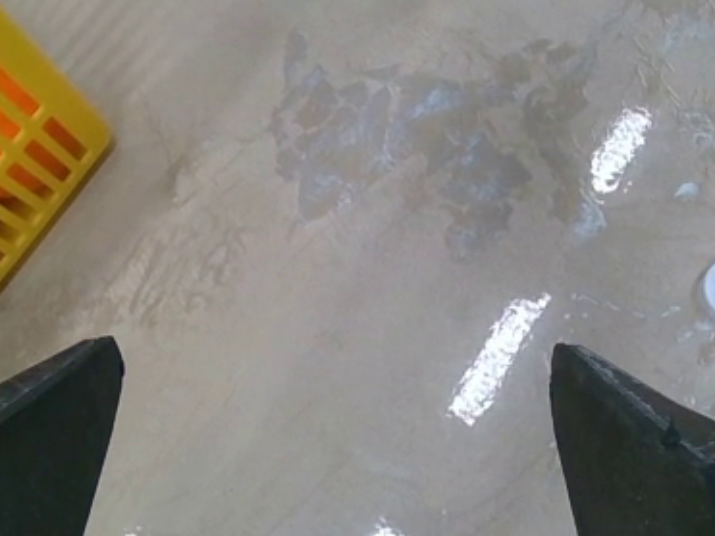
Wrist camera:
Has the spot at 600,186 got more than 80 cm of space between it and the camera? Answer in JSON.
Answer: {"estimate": false}
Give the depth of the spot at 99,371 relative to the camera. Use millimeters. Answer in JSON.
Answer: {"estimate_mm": 139}
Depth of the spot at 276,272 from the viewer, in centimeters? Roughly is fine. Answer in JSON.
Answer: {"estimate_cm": 39}
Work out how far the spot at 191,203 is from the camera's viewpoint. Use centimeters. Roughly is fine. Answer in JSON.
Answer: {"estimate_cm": 41}
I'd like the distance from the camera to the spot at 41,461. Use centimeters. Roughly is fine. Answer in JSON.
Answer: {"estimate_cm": 12}
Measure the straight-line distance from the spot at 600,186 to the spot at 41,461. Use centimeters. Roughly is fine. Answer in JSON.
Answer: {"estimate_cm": 30}
